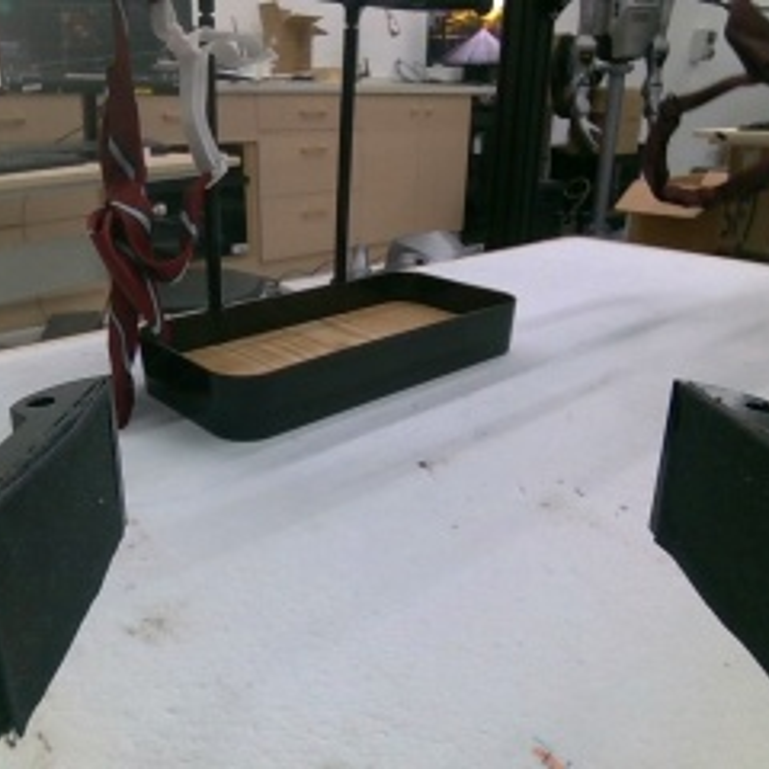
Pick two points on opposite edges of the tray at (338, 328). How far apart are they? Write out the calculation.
True size ≈ 19.7 cm
Edges: (153, 393), (509, 314)
Apparent size = √((509 - 153)² + (393 - 314)²) = 365 px
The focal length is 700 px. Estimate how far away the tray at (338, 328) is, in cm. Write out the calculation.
Distance from the camera = focal length × true size / apparent size = 700 × 19.7 / 365 = 37.8 cm
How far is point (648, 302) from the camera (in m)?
0.503
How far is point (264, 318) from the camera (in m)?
0.404
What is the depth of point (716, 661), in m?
0.183
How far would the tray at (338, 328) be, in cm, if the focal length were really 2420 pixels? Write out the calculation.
Distance from the camera = focal length × true size / apparent size = 2420 × 19.7 / 365 = 130.6 cm
